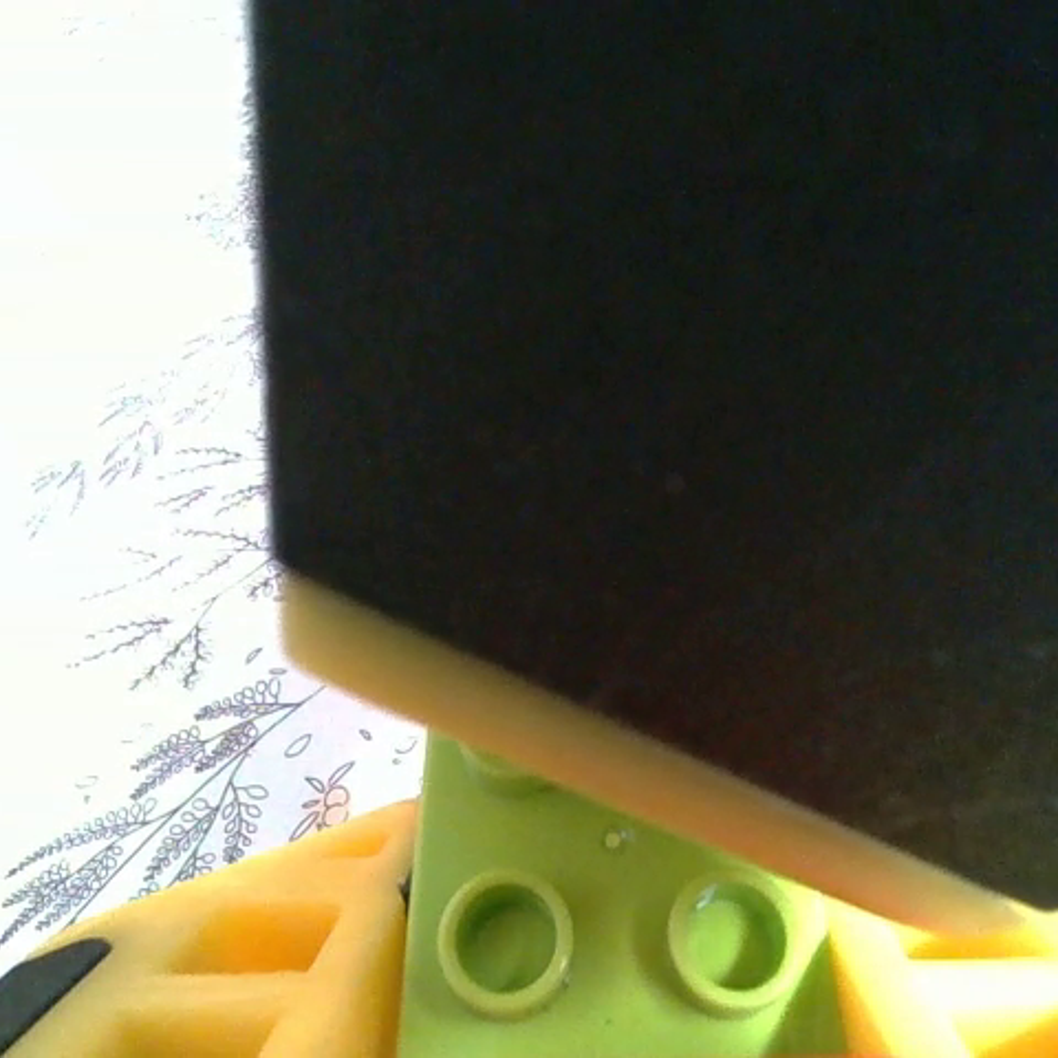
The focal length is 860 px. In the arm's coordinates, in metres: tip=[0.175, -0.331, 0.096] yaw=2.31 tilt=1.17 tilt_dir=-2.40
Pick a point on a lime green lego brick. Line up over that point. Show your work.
Lime green lego brick: at (605, 929)
Spot straight below the gripper: (602, 1013)
Offset right in the picture ~ -0.001 m
Offset up in the picture ~ -0.014 m (measured parallel to the ground, though from here the point appears above the landing spot)
Picture right, in the arm's axes = (cos(yaw), sin(yaw)) = (cos(2.31), sin(2.31)) = (-0.674, 0.739)
Picture up, in the arm's axes = (-sin(yaw), cos(yaw)) = (-0.739, -0.674)
Move = offset right * picture right + offset up * picture up = -0.001 * (-0.674, 0.739) + (-0.014) * (-0.739, -0.674) = (0.011, 0.009) m
Target = tip + move = (0.175, -0.331) + (0.011, 0.009) = (0.186, -0.322) m
Length of the move = sqrt(0.011**2 + 0.009**2) = 0.014 m
Lined up before the move (within 0.02 m)? 0.014 < 0.02, so yes
